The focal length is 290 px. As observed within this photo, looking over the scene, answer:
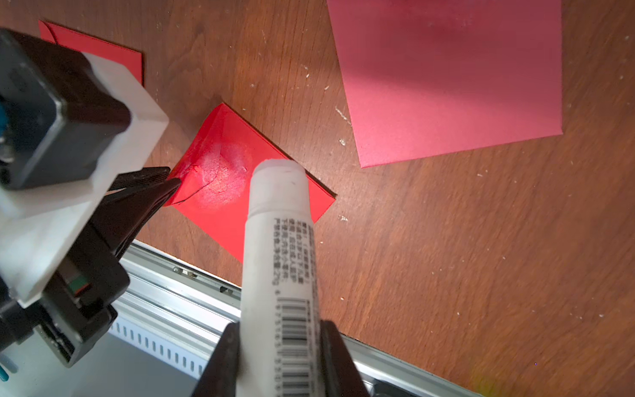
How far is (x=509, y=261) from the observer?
0.203m

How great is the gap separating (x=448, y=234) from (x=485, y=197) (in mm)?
32

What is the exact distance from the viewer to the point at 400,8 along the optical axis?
160 millimetres

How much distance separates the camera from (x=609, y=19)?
0.146 meters

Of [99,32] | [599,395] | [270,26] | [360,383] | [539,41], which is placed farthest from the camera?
[599,395]

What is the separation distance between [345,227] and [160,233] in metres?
0.182

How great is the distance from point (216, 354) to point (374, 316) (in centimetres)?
19.7

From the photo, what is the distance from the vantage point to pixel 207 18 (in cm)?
18.2

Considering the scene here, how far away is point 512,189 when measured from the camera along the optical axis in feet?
0.608

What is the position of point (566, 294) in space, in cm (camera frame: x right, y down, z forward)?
(15.4, 5.5, 20.3)

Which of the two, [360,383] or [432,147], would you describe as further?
[432,147]

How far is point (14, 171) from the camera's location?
0.081 metres

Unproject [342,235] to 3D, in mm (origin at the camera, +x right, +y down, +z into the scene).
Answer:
(17, 25, 224)

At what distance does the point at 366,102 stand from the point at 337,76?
2.4 centimetres

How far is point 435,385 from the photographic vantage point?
0.259m

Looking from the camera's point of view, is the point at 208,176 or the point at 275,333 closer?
the point at 275,333

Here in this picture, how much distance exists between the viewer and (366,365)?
0.868 ft

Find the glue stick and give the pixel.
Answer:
[278,235]
